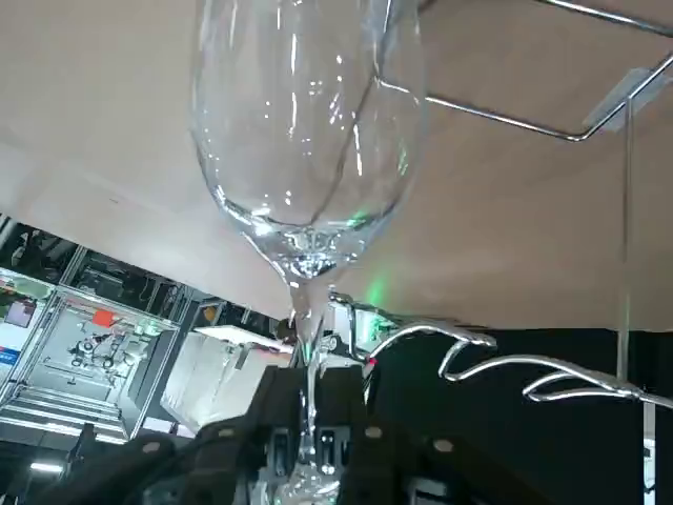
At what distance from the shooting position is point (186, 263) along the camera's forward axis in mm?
1266

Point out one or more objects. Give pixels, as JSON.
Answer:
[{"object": "goblet", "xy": [305, 157]}]

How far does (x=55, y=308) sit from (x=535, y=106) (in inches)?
219.55

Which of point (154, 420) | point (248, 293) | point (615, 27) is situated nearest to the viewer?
point (615, 27)

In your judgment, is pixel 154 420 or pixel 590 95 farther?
pixel 154 420

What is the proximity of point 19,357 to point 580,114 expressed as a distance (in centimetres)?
559.2

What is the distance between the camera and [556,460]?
1.11 meters

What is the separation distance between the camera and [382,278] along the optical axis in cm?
90.3

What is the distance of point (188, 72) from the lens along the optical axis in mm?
442

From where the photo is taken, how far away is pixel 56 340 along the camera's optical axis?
4716 millimetres

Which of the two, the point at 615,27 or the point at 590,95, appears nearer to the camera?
the point at 615,27

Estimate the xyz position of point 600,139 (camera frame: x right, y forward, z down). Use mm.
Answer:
(242, 373, -109)

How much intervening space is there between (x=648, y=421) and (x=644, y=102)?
119.2 centimetres

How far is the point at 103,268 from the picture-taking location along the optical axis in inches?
185.14

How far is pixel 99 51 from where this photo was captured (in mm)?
448

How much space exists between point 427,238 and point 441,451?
22.77 inches

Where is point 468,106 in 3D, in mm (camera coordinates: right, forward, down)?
(121, 381, -141)

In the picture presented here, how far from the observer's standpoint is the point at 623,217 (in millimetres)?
469
